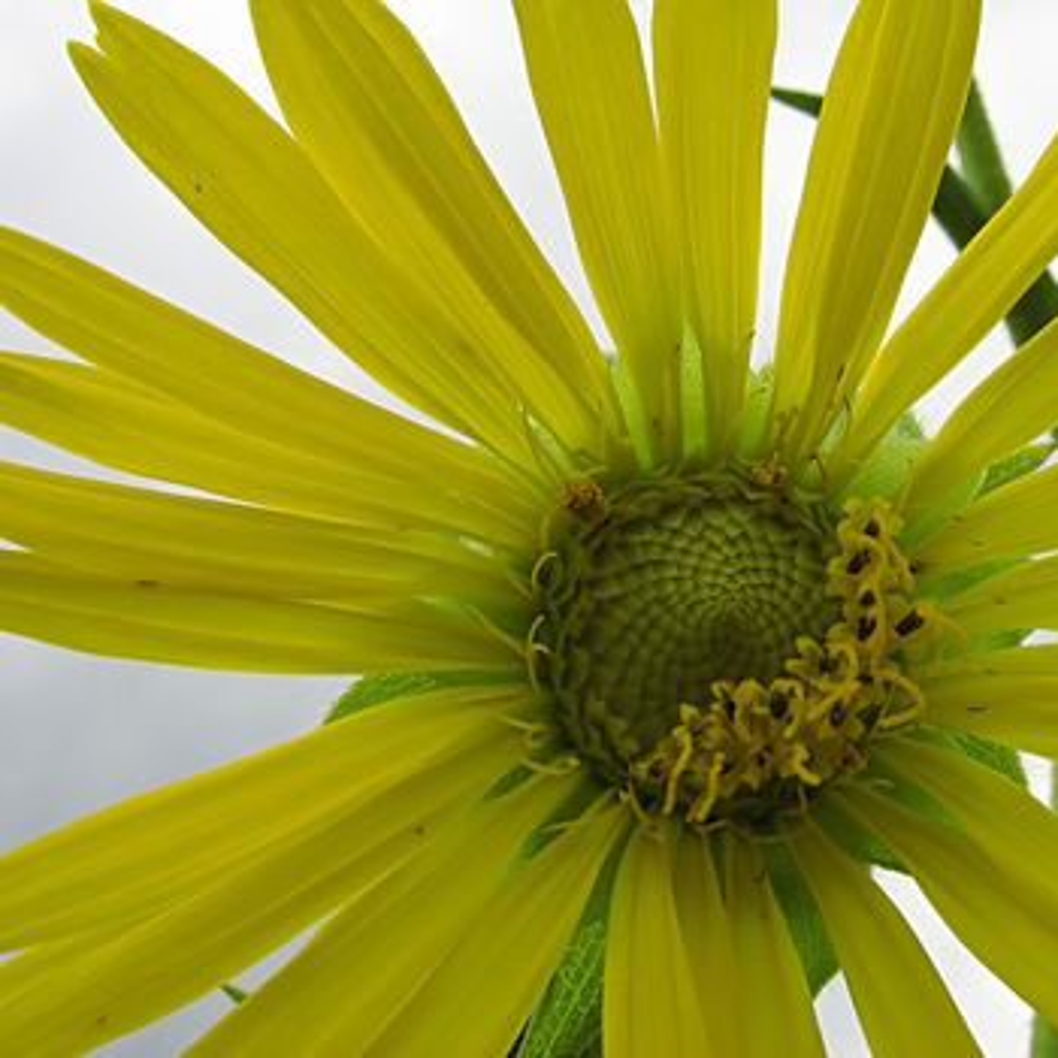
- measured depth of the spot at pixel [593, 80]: 227mm.
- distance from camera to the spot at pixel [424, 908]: 225mm.
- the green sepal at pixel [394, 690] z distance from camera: 236mm.
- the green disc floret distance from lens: 234mm.
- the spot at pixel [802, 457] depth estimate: 243mm.
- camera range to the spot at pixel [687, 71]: 226mm.
